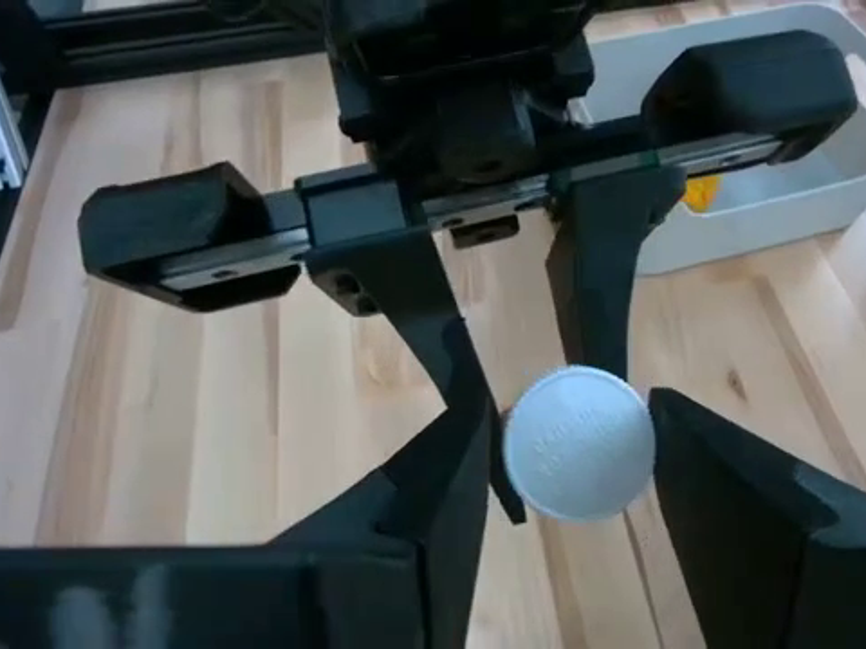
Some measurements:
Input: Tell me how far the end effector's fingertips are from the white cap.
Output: The straight-line distance between the gripper tips and the white cap is 0.3 inches.
